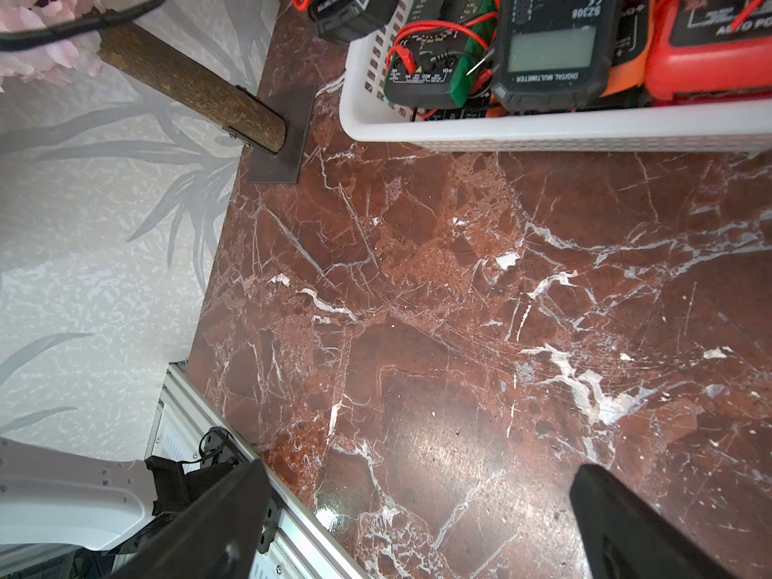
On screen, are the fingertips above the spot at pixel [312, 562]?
Yes.
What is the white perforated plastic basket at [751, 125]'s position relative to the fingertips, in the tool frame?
Right 146 millimetres, then up 85 millimetres, then forward 97 millimetres.
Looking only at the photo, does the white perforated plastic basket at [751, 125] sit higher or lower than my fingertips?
Higher.
